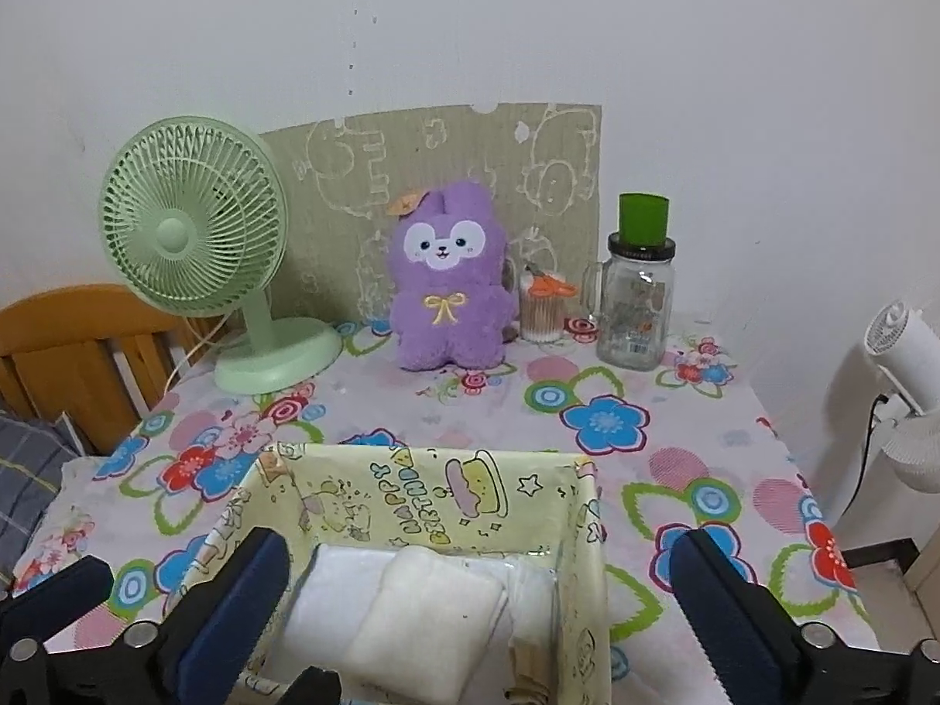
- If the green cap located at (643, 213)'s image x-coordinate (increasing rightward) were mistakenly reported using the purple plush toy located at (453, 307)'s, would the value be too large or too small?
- Too small
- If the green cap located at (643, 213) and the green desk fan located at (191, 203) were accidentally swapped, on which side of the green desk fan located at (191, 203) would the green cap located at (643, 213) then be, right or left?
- Left
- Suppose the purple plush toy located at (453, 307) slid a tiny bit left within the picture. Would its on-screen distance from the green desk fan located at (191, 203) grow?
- No
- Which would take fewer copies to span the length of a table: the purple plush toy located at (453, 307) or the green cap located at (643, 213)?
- The purple plush toy
